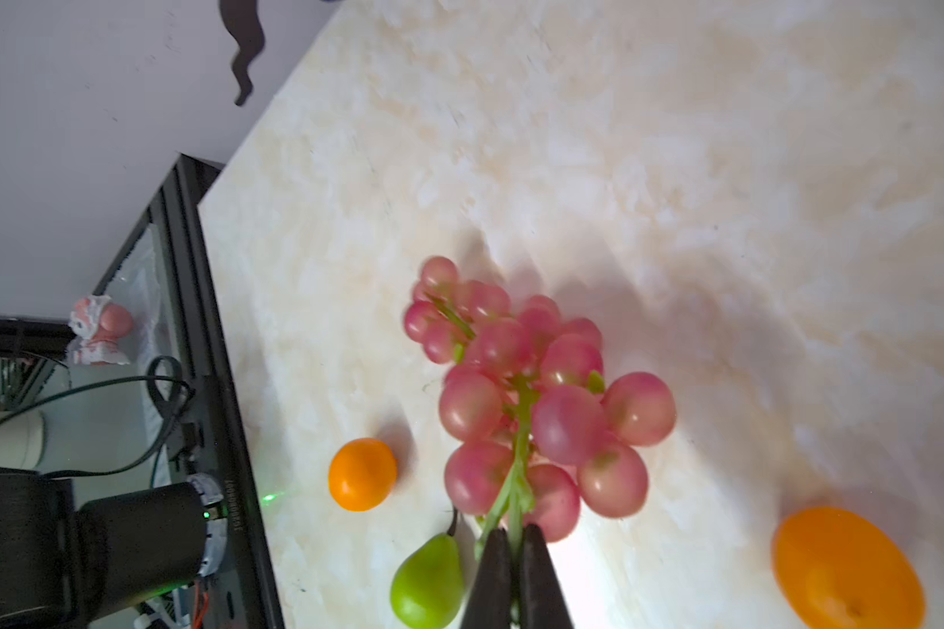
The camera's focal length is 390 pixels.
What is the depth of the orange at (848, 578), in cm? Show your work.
Actual size ≈ 3.0 cm
Edge pixels: (803, 620), (890, 540)
Apparent size = √((890 − 803)² + (620 − 540)²) = 118 px
Distance from the camera = focal length × actual size / apparent size = 390 × 3.0 / 118 = 9.9 cm
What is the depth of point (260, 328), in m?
0.283
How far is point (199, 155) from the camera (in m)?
0.383
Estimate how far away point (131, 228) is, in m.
0.412
